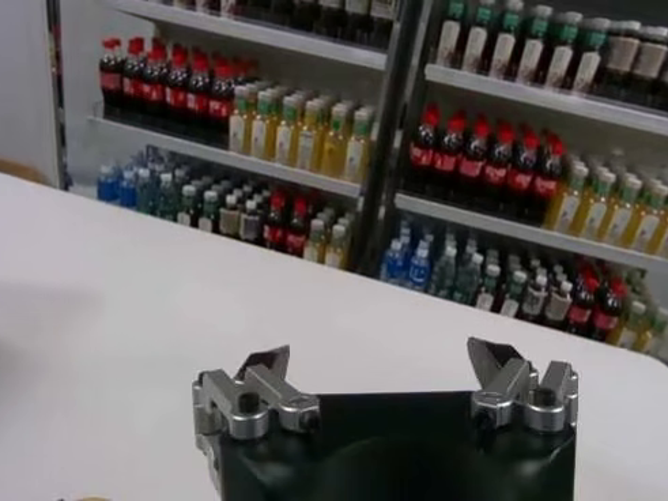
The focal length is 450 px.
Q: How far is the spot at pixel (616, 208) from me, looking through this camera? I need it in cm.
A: The spot at pixel (616, 208) sits about 117.7 cm away.
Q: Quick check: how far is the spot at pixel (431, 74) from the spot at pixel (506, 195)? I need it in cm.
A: Straight line: 39.7 cm.
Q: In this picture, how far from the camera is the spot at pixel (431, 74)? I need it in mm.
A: The depth is 1166 mm.
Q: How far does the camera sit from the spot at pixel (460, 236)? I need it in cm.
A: That's 147.8 cm.
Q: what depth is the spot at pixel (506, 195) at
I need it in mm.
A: Around 1259 mm.
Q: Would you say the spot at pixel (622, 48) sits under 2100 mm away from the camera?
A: Yes.
